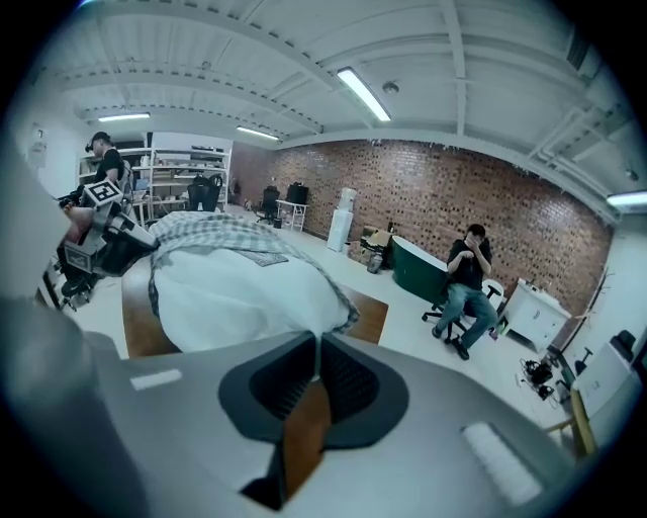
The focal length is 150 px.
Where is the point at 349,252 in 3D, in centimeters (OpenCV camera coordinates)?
(59.4, -2.3, 322.1)

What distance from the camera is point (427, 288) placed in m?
2.063

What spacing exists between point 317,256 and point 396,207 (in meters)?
1.920

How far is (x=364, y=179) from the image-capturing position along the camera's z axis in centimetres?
324.8

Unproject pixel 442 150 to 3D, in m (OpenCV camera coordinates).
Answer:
(2.324, -1.989, 2.115)

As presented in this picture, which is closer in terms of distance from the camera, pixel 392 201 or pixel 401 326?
pixel 401 326

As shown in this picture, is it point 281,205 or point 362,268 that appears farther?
point 281,205

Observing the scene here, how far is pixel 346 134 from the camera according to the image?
10.871ft

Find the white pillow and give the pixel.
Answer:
(234, 294)

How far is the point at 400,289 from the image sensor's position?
2318 mm

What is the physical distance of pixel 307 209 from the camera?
4.489 m

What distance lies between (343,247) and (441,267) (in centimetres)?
204.3

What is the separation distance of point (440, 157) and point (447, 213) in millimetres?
1122

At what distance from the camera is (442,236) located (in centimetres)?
239.3

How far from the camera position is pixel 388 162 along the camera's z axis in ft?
9.288

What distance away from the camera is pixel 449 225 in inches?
89.87

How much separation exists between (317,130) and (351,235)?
3238mm

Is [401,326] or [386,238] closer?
[401,326]
